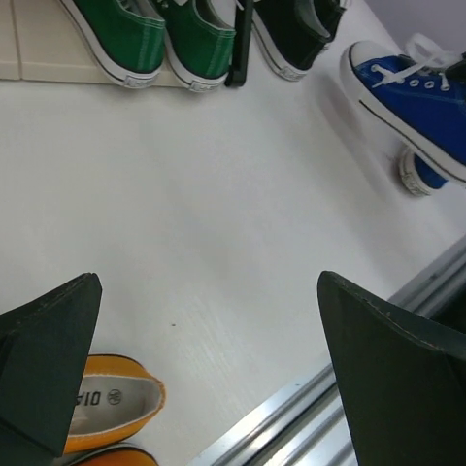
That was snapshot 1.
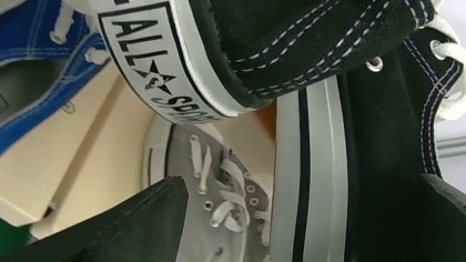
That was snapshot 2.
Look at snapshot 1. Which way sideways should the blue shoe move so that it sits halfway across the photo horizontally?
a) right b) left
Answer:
b
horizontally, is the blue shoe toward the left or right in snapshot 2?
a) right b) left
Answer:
b
